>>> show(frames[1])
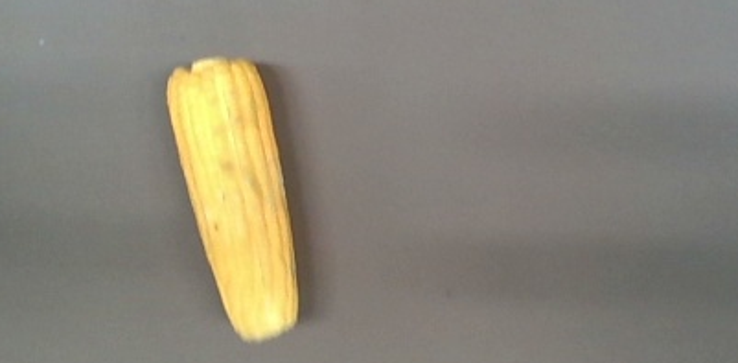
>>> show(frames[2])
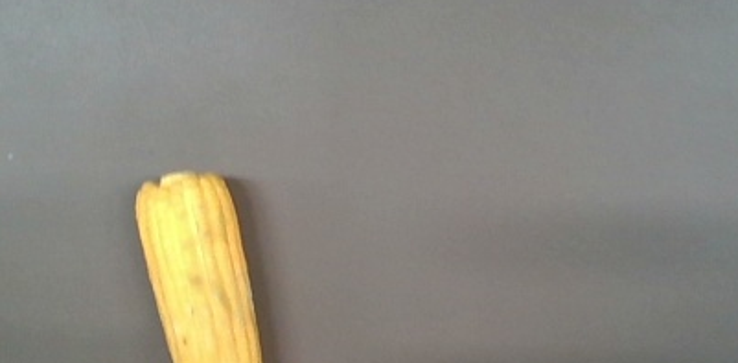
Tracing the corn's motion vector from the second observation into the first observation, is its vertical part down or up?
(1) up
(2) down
1
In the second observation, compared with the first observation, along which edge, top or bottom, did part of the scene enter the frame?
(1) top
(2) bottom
1
